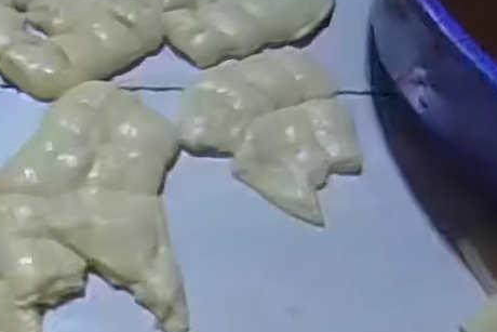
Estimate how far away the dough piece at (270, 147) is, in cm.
52.7
